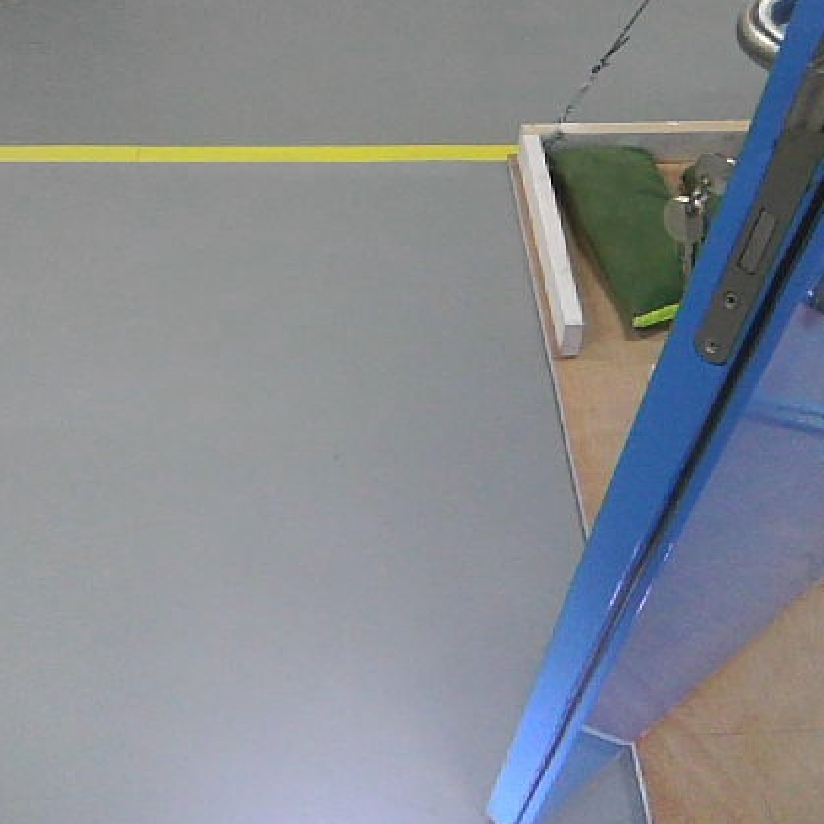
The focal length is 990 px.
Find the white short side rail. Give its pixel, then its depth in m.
(547, 222), 1.794 m
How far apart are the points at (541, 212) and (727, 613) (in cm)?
80.0
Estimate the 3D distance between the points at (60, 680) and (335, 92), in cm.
142.0
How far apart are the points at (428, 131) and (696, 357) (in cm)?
168.5
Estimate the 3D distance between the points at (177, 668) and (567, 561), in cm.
57.8
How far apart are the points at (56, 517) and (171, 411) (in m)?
0.254
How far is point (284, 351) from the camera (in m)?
1.716
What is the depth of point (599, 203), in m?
1.797
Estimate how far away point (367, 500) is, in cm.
151.9
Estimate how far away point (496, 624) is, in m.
1.382
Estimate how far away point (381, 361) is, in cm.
170.0
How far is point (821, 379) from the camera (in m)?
0.583
